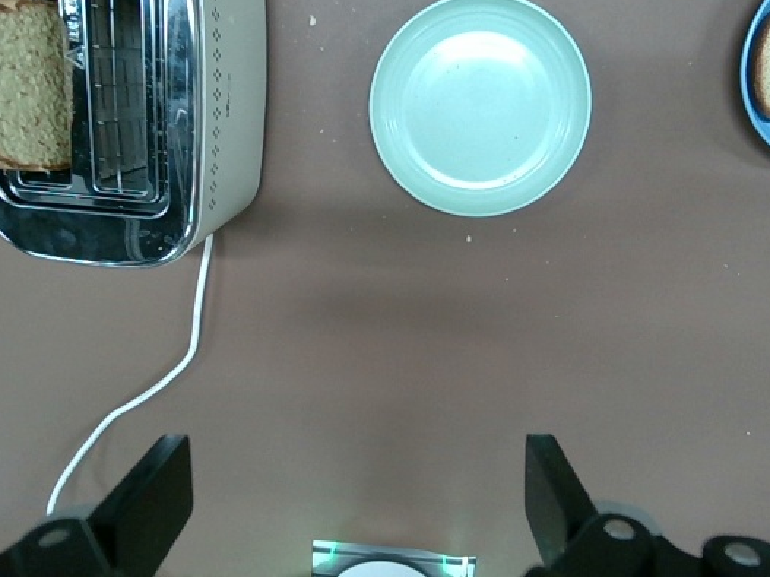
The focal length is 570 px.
[INFO] gripper move to the mint-green plate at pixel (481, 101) (L/R, U/D, F/B): 0.088m to the right, 0.151m up, 0.374m forward
